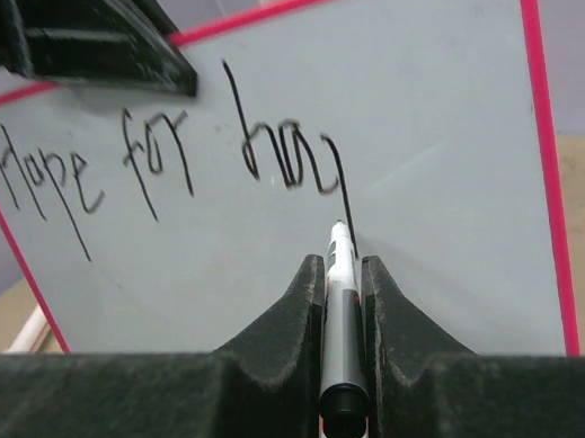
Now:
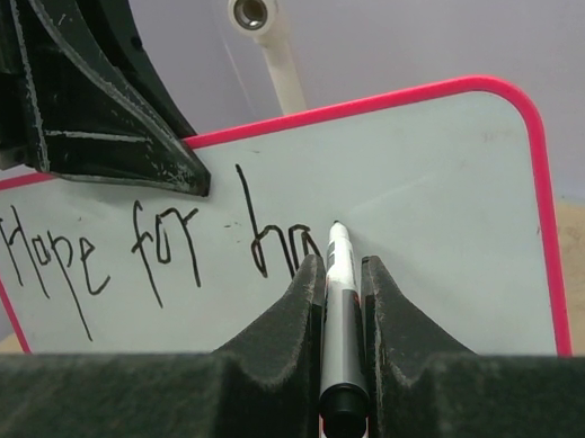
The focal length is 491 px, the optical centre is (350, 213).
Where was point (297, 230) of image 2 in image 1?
[287, 128]
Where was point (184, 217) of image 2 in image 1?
[173, 122]
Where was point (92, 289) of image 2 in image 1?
[88, 208]
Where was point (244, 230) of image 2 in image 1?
[233, 131]
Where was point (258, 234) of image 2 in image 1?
[249, 135]
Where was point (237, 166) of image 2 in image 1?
[223, 62]
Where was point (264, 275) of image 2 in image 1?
[256, 178]
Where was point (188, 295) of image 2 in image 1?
[183, 206]
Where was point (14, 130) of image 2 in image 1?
out of view
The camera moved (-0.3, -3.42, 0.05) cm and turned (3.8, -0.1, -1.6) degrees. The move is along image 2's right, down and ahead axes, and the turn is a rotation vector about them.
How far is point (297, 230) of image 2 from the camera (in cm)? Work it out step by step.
Same point in image 1: (287, 128)
Lens distortion: small
Corrected for the turn = (287, 128) rotated by (-3.8, 0.1, 1.6) degrees = (290, 160)
Disparity in y = 160 - 230 = -70 px
Pixels from centre = 160 - 213 = -53 px
Depth = (focal length * move down - pixels from centre * move ahead) / disparity = (491 * (-3.42) - (-53) * 0.05) / (-70) = (-1679.22 - (-2.65)) / (-70) = -1676.57 / (-70) = 24.0 cm
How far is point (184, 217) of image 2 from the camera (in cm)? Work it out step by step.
Same point in image 1: (173, 122)
Lens distortion: small
Corrected for the turn = (173, 122) rotated by (-3.8, 0.1, 1.6) degrees = (178, 151)
Disparity in y = 151 - 217 = -66 px
Pixels from centre = 151 - 213 = -62 px
Depth = (focal length * move down - pixels from centre * move ahead) / disparity = (491 * (-3.42) - (-62) * 0.05) / (-66) = (-1679.22 - (-3.1)) / (-66) = -1676.12 / (-66) = 25.4 cm
